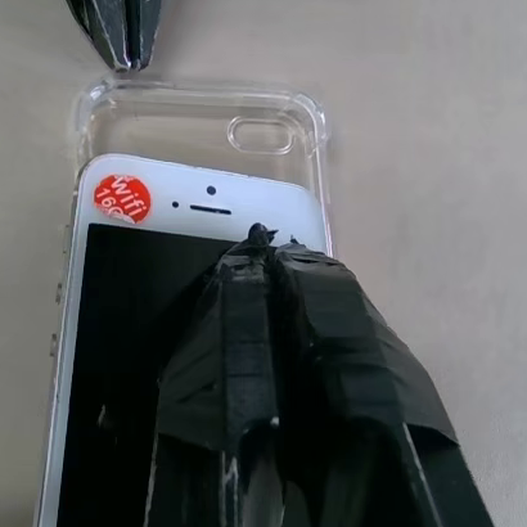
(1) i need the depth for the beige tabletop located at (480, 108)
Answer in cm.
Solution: 12.9
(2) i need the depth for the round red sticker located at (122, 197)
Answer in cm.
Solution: 9.8
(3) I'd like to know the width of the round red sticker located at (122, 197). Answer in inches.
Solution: 0.4
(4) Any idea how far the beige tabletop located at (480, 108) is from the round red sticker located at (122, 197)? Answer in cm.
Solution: 9.4
